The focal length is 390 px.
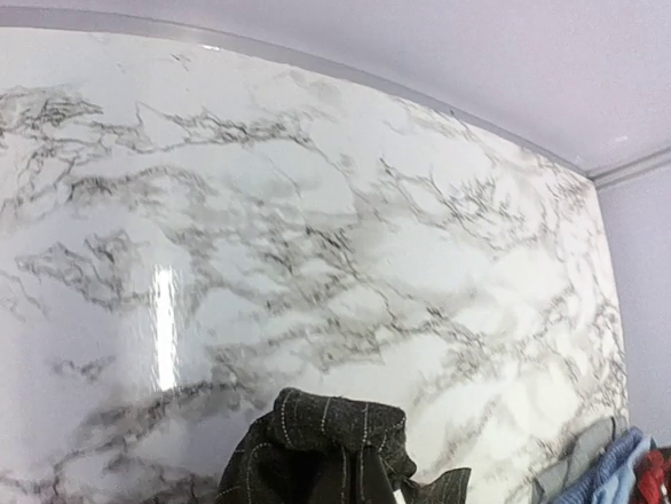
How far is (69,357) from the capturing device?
158 mm

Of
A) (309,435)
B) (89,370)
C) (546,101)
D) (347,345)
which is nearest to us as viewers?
(309,435)

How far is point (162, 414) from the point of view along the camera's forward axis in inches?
6.90

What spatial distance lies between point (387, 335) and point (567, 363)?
0.265 m

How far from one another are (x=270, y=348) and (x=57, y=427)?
128 millimetres

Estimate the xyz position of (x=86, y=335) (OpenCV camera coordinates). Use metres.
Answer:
(-0.127, 0.041, 0.166)

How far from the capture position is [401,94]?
1.088ft

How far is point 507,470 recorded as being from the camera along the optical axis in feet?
0.945

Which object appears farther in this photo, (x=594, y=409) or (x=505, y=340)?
(x=594, y=409)

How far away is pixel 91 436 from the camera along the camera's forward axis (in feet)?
0.502

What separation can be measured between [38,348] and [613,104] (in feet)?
1.911

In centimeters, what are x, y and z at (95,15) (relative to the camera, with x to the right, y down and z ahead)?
(-17.0, -16.6, 20.1)

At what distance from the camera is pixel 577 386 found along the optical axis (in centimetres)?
37.6

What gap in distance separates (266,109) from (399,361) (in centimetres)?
19.7

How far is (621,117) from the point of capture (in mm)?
391

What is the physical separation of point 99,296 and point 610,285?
0.631m

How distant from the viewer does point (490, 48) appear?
0.295 metres

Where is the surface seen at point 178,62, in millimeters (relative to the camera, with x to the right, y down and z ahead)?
(-108, -129, 227)

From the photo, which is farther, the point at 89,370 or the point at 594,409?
the point at 594,409

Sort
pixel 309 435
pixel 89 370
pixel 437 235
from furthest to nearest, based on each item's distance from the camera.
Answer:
pixel 437 235 > pixel 89 370 > pixel 309 435

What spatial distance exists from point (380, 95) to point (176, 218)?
8.03 inches

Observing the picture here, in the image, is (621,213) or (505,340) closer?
(505,340)

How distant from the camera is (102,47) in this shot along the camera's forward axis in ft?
0.658
